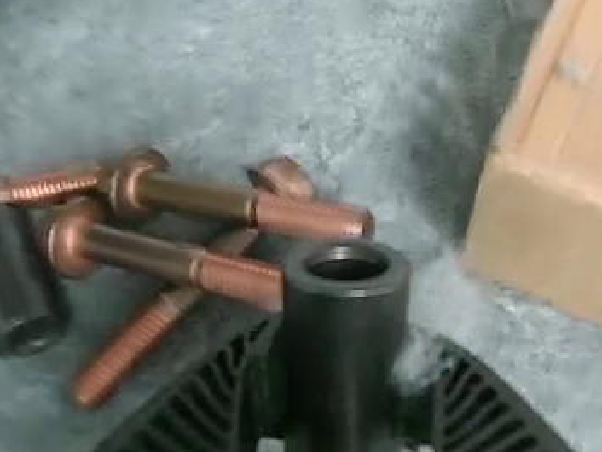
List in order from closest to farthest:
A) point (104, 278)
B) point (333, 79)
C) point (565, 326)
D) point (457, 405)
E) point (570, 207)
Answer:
point (457, 405), point (570, 207), point (565, 326), point (104, 278), point (333, 79)

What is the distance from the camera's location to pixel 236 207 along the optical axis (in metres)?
0.184

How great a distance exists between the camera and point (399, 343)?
11.6cm

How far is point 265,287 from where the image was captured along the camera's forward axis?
0.577 feet

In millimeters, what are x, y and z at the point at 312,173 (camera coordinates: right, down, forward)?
(3, -14, 208)

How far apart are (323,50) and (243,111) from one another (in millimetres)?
31

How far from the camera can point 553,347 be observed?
7.02 inches

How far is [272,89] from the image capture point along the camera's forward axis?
22.2 centimetres

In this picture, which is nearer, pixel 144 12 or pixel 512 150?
pixel 512 150

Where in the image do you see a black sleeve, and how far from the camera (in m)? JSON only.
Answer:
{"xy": [343, 331], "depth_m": 0.111}

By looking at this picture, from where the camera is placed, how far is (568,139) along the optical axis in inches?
8.02

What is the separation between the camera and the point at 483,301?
186 millimetres

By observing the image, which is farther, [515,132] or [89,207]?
[89,207]

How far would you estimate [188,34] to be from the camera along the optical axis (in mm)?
234

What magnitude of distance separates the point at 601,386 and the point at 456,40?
10.9 centimetres

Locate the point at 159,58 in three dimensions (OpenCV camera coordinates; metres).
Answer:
(-0.041, -0.049, 0.231)

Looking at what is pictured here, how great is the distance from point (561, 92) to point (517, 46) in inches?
0.84
